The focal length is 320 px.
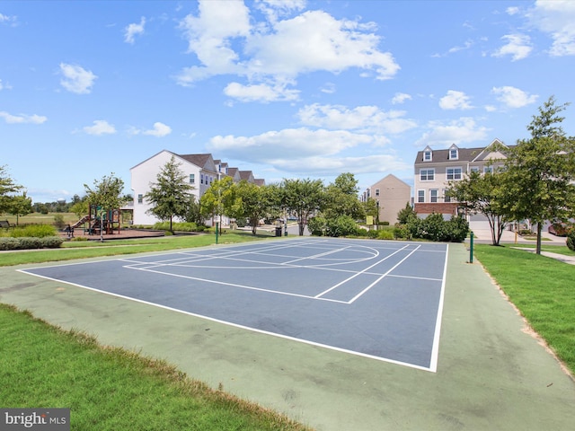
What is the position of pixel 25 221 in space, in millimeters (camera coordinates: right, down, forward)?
(-41767, 931, 50969)

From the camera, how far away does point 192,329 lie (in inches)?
258

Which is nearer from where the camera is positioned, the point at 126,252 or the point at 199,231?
the point at 126,252

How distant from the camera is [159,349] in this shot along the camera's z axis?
5.50 meters

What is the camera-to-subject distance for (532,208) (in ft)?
67.0

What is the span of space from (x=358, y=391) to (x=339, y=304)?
14.4 feet

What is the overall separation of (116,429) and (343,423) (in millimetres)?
2387

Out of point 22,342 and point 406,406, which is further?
point 22,342

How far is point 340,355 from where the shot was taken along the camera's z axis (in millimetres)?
5438

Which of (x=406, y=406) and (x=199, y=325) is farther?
(x=199, y=325)

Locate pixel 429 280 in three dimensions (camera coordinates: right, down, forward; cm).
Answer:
(547, 252, 1234)

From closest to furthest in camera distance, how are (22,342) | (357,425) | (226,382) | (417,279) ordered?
1. (357,425)
2. (226,382)
3. (22,342)
4. (417,279)

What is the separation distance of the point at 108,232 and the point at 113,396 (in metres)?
35.2

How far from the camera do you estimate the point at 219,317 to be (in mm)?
7355

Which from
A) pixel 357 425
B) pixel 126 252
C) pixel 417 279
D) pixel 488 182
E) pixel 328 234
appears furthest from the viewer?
pixel 328 234

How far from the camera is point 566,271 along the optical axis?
13.4m

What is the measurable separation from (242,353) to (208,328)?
1469mm

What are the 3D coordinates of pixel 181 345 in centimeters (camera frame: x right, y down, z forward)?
(-189, 232, 572)

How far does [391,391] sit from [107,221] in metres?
35.8

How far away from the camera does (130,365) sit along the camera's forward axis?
15.4 feet

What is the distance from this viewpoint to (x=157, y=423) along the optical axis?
3365 mm

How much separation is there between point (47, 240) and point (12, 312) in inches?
647

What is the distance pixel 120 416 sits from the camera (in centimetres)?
346
